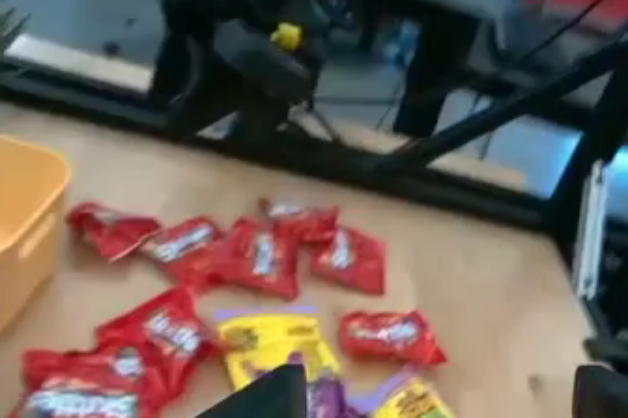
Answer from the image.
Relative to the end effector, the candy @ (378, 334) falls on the left.
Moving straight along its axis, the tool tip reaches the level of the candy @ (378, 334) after 33.4 cm.
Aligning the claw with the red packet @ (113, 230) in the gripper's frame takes 23.2 cm left and 6.3 cm down.
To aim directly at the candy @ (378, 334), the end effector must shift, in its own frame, down.
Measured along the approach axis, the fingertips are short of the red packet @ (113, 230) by 35.7 cm.
